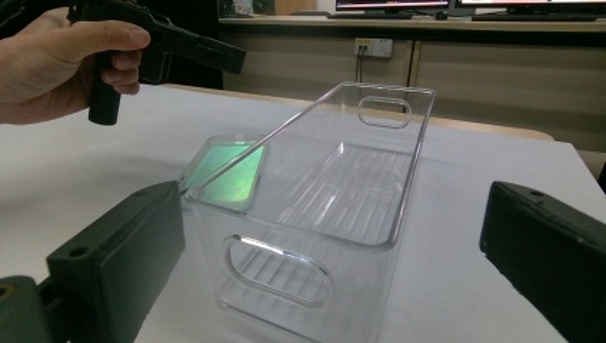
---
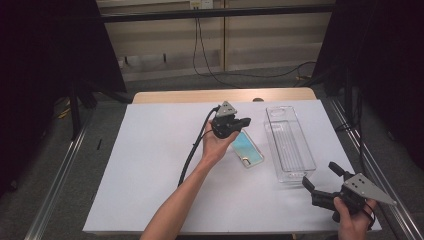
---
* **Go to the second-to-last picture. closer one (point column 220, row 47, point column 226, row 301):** Point column 226, row 301.
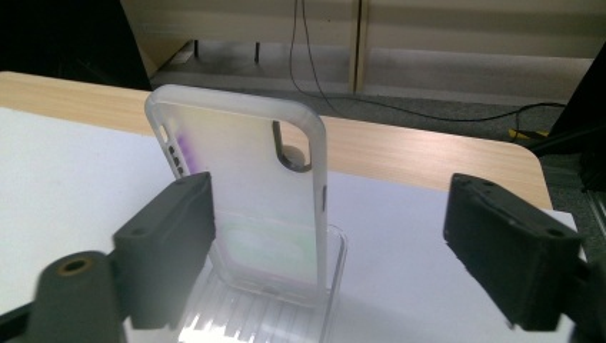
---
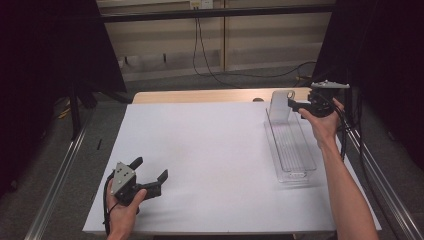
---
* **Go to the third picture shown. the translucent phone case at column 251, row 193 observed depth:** 14.8 cm.
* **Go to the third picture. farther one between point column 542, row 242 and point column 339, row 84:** Point column 339, row 84.
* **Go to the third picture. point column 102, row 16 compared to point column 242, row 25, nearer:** Point column 102, row 16.
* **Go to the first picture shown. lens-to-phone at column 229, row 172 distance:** 17.3 cm.
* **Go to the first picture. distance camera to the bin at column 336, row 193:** 28.0 cm.
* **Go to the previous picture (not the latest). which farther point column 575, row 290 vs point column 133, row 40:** Point column 133, row 40.
